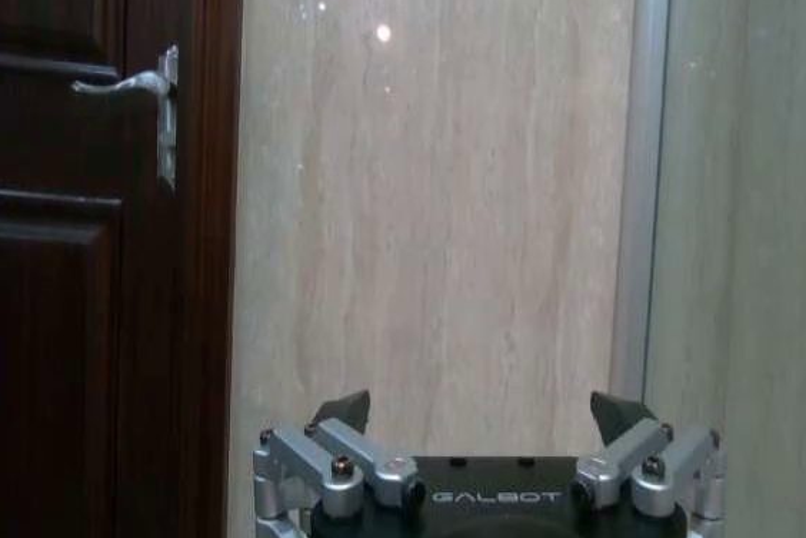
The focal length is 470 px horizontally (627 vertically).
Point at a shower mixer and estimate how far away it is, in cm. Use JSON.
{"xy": [356, 512], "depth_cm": 12.4}
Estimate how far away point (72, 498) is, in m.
0.635
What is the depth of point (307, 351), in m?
0.574
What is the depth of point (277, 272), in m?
0.565
